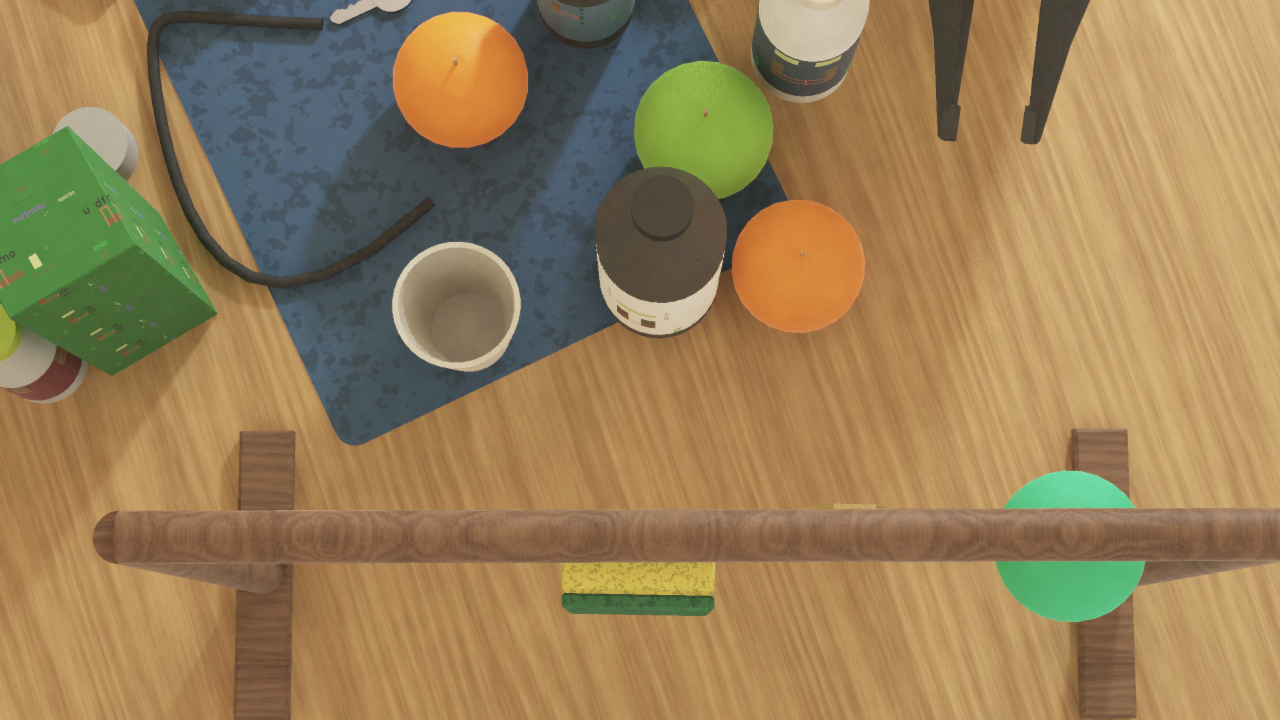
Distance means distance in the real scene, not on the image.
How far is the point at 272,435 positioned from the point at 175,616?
0.374ft

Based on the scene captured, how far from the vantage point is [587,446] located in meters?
1.279

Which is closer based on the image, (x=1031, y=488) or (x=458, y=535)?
(x=458, y=535)

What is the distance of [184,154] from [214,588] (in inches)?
9.78

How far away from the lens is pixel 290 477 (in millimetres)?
1265

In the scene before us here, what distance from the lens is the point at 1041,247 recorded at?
1.294m

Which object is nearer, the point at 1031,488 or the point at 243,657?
the point at 1031,488

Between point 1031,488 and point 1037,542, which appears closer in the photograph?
point 1037,542

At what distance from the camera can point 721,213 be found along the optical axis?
1.144 metres

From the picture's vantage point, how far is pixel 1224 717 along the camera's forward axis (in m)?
1.258

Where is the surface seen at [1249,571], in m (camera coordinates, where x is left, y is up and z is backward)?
(-0.340, -0.118, -1.269)

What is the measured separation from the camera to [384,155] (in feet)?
4.267

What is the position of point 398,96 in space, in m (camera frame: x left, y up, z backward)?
(0.133, 0.146, -1.257)

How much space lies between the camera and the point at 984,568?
49.97 inches

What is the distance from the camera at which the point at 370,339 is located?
1286mm

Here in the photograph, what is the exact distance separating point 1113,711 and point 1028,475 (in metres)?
0.138

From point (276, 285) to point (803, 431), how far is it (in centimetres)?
30.9
